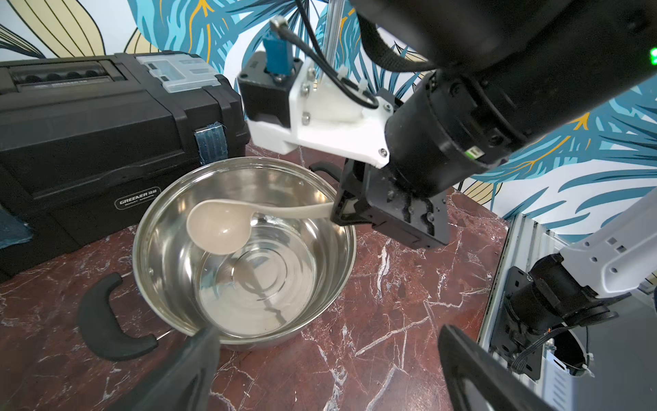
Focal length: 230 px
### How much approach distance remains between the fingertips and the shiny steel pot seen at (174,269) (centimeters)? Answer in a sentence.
Ignoring sideways offset, the shiny steel pot seen at (174,269) is ahead of the fingertips along the tool axis by 16.8 cm.

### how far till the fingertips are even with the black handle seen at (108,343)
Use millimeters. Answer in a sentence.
Counting only the direction the gripper points, the black handle seen at (108,343) is ahead of the jaw tips by 55 mm.

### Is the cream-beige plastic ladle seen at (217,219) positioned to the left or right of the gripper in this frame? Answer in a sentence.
For alignment with the cream-beige plastic ladle seen at (217,219), the direction of travel is left.

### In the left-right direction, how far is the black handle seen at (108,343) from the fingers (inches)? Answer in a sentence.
The horizontal offset in the image from the tool tip to the black handle seen at (108,343) is 7.0 in to the left.

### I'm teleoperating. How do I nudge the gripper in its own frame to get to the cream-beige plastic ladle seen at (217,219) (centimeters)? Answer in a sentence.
Measured from the fingertips in the gripper frame, the cream-beige plastic ladle seen at (217,219) lies 16.0 cm to the left, 8.0 cm down and 22.6 cm forward.

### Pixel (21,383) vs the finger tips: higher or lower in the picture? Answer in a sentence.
In the picture, pixel (21,383) appears lower than the finger tips.

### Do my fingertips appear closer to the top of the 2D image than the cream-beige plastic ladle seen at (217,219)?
No.

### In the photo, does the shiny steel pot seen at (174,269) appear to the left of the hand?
Yes.

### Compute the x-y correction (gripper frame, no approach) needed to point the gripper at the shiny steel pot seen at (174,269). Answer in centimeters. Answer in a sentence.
Aligning the claw with the shiny steel pot seen at (174,269) in the gripper's frame takes 19.8 cm to the left and 11.6 cm down.

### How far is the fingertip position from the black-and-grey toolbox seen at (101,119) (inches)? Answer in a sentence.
Right now, the black-and-grey toolbox seen at (101,119) is 14.5 in from the gripper tips.

